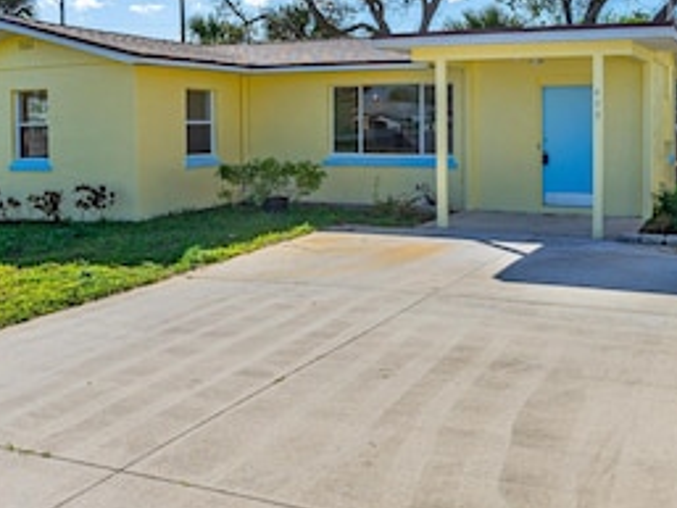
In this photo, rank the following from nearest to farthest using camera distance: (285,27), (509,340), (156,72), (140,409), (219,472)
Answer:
(219,472) → (140,409) → (509,340) → (156,72) → (285,27)

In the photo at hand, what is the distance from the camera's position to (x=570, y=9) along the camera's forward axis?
28681mm

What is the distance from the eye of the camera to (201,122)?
1597 centimetres

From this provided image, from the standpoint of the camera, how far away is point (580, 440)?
15.2 ft

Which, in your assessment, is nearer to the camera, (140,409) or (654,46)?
(140,409)

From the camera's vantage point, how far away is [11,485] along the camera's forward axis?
4.23 meters

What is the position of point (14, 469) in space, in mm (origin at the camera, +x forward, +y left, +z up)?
(4417, 1584, -1049)

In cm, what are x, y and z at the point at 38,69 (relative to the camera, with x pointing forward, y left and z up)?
(1501, 511, 315)

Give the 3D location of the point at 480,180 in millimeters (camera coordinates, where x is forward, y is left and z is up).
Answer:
(14693, -2351, 1236)

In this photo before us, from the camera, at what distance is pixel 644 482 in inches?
162

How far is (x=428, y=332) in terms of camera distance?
6.92m

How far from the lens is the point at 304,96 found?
16.3 m

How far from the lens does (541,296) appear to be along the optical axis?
322 inches

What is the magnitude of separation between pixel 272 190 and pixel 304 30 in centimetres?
1834

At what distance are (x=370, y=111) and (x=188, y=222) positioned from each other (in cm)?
395

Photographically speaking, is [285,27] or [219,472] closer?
[219,472]

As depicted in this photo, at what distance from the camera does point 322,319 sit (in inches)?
294

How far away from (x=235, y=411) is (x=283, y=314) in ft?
8.26

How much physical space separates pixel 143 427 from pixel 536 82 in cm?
1072

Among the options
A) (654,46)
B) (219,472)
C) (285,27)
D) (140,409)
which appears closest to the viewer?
(219,472)

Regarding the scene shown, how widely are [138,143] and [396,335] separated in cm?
854

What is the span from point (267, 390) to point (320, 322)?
71.6 inches

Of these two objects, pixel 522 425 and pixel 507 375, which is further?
pixel 507 375
